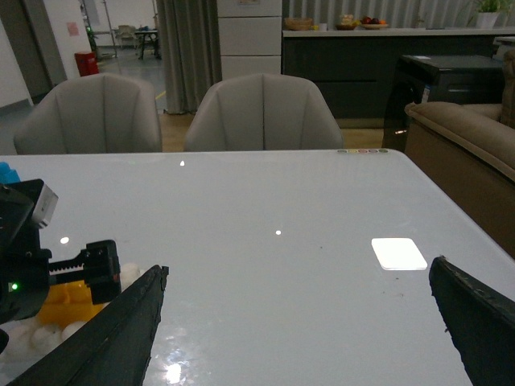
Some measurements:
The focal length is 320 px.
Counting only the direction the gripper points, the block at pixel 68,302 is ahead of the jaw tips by 168 mm.
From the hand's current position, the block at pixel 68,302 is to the left.
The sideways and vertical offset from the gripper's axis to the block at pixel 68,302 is 217 mm to the left and 207 mm down.
